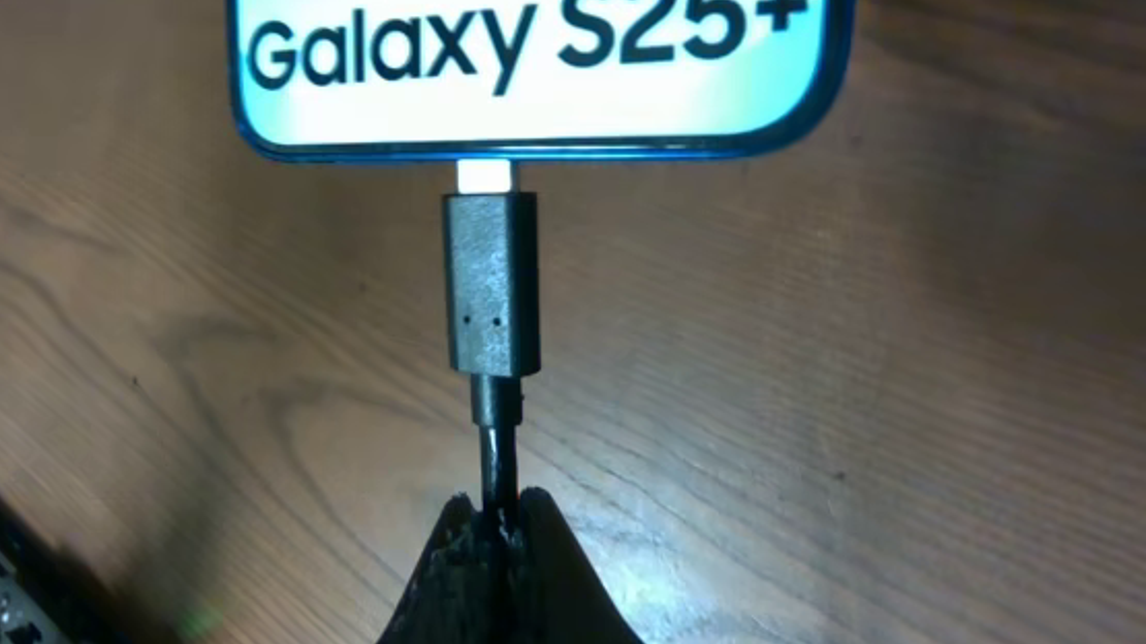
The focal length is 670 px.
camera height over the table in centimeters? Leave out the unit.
26.6
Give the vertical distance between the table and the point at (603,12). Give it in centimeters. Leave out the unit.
20.0
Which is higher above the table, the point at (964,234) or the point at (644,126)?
point at (644,126)
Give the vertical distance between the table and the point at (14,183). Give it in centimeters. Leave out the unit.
0.0
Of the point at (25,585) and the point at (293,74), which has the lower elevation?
point at (25,585)
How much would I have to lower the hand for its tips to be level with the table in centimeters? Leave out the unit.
17.9
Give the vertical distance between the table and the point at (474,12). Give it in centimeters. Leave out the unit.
20.2
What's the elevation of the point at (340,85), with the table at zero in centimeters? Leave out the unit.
20.2
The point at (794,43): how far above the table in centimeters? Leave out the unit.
19.7
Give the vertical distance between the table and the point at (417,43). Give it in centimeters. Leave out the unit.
20.2
